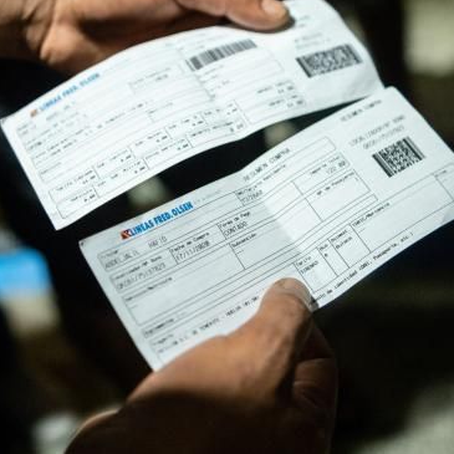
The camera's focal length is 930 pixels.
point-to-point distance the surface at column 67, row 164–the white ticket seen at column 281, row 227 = 5 inches
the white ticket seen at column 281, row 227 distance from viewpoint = 19 inches
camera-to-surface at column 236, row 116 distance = 20 inches
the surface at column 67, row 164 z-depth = 20 inches
